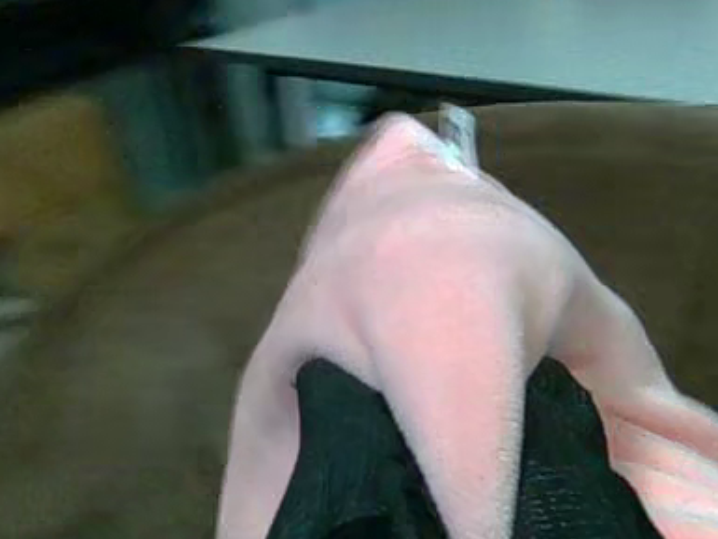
**Question:** Does the spot at pixel (416, 401) appear closer to the camera than the spot at pixel (664, 459) in this picture? Format: JSON
**Answer:** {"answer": true}

**Question:** Tell me how far into the scene the spot at pixel (480, 392) sits, measured from the camera. Measure in cm. Format: JSON
**Answer:** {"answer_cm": 6.5}

**Question:** how far is the spot at pixel (664, 459) from the spot at pixel (495, 293) in real life
Measure in cm. Format: JSON
**Answer:** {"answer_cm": 5.1}

